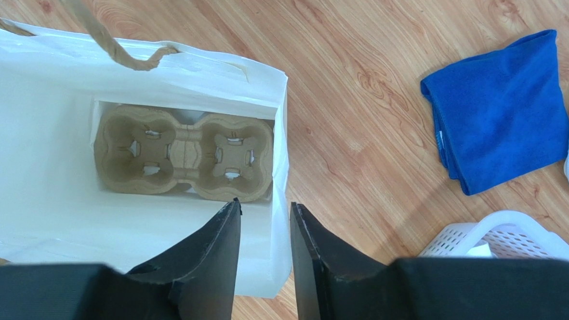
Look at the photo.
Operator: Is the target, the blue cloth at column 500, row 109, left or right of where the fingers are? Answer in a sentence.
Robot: Horizontally, the blue cloth is offset from the gripper to the right.
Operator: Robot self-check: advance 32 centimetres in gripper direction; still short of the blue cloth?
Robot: nope
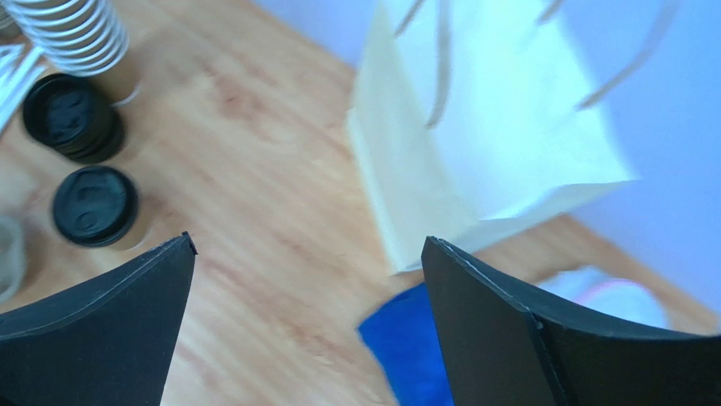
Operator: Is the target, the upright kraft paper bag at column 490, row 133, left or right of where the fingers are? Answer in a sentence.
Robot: Horizontally, the upright kraft paper bag at column 490, row 133 is offset from the gripper to the right.
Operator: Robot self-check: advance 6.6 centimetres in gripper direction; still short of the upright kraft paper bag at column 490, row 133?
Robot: yep
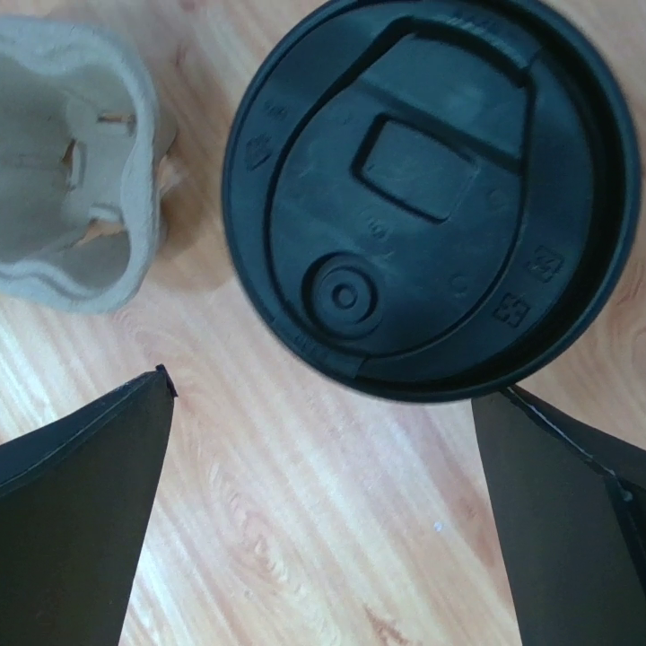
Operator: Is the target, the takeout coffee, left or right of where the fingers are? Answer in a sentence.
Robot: Horizontally, the takeout coffee is offset from the gripper to the right.
